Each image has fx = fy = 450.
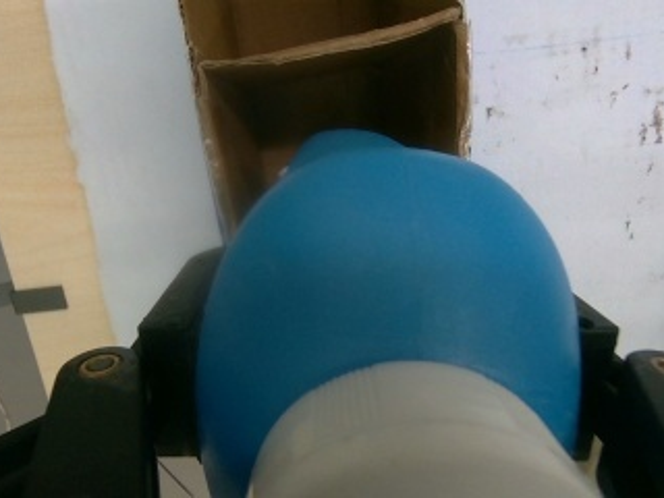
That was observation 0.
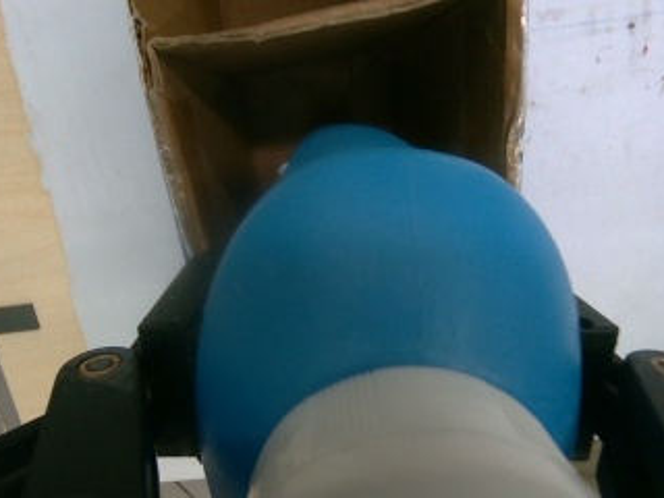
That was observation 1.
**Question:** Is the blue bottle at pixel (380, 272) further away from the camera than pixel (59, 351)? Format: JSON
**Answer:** {"estimate": false}

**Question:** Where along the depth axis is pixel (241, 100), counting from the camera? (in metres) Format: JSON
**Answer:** {"estimate_m": 0.265}

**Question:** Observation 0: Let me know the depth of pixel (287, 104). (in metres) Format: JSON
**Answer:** {"estimate_m": 0.319}

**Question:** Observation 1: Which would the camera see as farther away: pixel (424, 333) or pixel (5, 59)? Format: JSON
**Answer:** {"estimate": "pixel (5, 59)"}

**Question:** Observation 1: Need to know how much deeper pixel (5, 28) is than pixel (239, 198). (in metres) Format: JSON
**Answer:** {"estimate_m": 0.048}

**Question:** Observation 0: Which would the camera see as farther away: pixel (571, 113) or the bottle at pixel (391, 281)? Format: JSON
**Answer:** {"estimate": "pixel (571, 113)"}

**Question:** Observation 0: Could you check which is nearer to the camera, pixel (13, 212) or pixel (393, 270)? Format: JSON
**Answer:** {"estimate": "pixel (393, 270)"}

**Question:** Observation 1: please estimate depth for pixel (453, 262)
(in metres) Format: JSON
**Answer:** {"estimate_m": 0.069}

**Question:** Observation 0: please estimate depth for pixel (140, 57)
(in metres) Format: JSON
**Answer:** {"estimate_m": 0.311}

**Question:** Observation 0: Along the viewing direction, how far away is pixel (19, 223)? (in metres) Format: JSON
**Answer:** {"estimate_m": 0.350}

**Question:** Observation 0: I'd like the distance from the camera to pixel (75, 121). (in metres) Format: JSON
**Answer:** {"estimate_m": 0.319}

